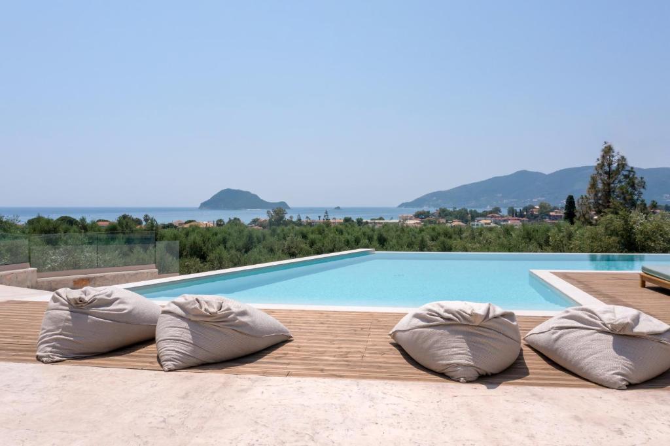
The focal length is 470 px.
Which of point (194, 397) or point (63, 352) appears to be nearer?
point (194, 397)

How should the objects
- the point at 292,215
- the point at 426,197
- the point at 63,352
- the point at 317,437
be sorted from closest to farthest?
the point at 317,437
the point at 63,352
the point at 292,215
the point at 426,197

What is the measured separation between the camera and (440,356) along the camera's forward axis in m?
2.88

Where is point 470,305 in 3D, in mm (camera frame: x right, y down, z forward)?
(891, 541, 3072)

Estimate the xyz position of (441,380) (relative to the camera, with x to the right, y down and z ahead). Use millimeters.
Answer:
(634, 938, 2779)

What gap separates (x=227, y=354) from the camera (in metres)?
3.09

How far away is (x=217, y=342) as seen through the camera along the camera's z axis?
121 inches

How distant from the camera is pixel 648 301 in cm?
496

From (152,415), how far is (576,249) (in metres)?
11.2

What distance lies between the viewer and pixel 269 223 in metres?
12.7

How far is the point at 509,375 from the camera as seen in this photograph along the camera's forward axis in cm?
285

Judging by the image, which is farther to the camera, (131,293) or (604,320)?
(131,293)

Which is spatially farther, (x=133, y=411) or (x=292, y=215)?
(x=292, y=215)

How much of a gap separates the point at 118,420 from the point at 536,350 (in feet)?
8.67

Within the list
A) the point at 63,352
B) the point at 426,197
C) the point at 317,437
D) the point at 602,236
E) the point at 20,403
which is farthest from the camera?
the point at 426,197

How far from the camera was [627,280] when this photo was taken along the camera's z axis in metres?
6.37

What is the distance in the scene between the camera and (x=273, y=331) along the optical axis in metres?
3.37

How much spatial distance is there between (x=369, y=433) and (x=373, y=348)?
121 cm

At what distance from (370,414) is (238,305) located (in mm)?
1367

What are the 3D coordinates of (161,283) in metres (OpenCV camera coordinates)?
(-2.45, 0.85, 6.57)

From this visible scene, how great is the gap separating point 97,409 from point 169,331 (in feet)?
2.51

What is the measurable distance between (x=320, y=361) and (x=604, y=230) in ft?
33.5

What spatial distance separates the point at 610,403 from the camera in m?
2.42
